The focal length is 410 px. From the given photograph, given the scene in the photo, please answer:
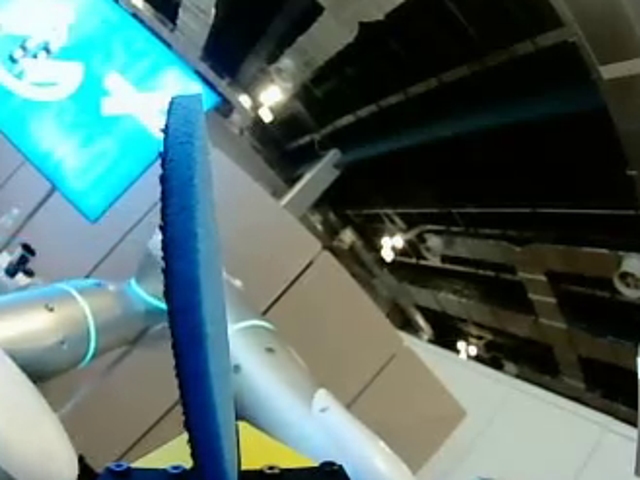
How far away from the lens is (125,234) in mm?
1921

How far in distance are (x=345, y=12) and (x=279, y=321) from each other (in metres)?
4.199

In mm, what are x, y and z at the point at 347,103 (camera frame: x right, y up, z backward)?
(498, 2164, -6351)

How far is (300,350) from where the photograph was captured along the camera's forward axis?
2187mm

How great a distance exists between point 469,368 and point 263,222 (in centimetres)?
219.0

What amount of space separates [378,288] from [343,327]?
18.775ft

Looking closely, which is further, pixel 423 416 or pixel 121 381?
pixel 423 416

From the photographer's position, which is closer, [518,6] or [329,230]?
[518,6]

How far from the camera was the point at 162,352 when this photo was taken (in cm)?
195.5

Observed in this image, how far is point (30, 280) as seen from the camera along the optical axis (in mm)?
1582

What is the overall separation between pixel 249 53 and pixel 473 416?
6.328 m

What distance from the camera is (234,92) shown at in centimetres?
727.1

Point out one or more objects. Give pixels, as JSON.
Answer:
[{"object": "insole", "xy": [191, 257]}]

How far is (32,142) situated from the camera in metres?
1.140

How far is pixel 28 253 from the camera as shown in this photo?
1397 mm

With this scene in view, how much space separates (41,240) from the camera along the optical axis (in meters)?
1.766

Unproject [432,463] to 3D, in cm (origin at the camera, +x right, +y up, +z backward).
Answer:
(84.4, -148.1, -245.1)

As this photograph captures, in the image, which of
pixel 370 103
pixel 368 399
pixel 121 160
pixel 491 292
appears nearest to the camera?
pixel 121 160
